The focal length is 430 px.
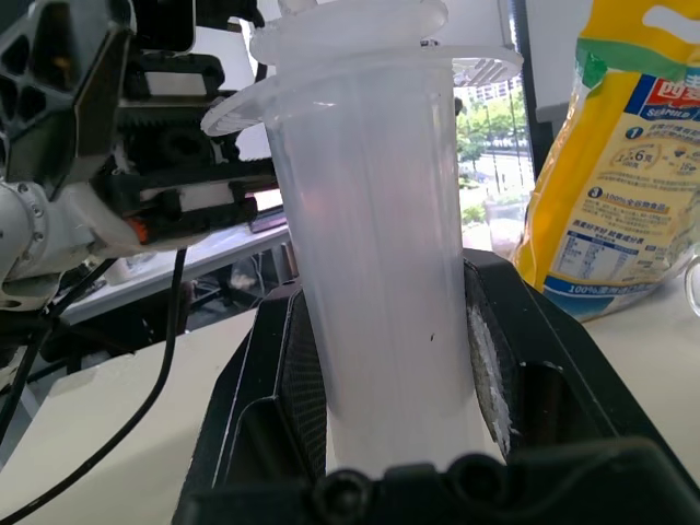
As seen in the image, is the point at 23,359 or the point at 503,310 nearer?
the point at 503,310

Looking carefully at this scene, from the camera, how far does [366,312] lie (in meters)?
0.074

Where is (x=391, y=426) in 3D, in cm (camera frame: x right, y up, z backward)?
(0.9, -3.1, -8.2)

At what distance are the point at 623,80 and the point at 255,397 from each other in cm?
33.7

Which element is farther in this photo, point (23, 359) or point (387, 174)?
point (23, 359)

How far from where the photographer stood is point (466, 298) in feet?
0.268

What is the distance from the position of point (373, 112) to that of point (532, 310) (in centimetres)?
3.9

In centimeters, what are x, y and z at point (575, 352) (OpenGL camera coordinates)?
(3.3, -1.3, -6.2)

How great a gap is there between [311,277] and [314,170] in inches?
0.76

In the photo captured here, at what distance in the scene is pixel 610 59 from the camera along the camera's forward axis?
0.967ft

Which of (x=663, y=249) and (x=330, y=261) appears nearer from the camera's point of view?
(x=330, y=261)

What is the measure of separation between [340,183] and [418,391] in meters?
0.040

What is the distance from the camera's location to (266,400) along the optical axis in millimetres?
60

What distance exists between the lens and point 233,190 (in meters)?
0.159

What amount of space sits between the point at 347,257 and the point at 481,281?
0.076 ft

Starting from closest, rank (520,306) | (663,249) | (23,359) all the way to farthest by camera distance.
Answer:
(520,306) → (23,359) → (663,249)

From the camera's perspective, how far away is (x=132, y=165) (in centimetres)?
15.1

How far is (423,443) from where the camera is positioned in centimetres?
8.4

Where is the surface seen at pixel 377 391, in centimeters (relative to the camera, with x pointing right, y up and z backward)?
(0.6, -2.4, -7.9)

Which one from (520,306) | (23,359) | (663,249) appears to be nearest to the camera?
(520,306)

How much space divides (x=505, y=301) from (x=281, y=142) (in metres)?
0.045

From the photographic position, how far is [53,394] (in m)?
0.517

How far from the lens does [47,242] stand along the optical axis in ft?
0.665
